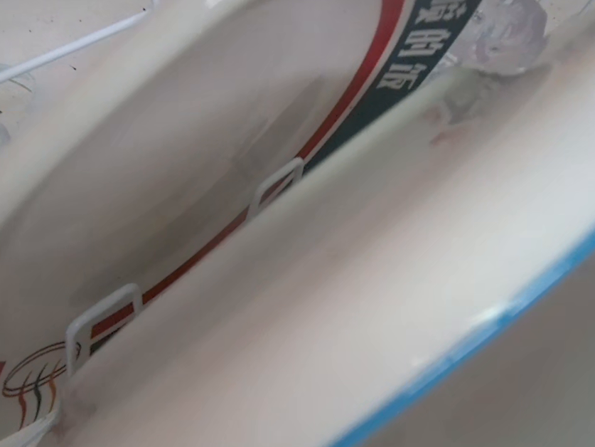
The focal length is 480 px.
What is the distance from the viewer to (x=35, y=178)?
55 millimetres

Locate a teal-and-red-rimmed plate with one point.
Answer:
[332, 43]

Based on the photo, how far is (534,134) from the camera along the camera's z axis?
0.199ft

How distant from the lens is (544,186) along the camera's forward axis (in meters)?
0.057

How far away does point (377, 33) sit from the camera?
4.84 inches

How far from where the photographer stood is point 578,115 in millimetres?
62

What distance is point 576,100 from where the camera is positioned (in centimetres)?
6.3

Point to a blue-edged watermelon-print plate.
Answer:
[325,347]
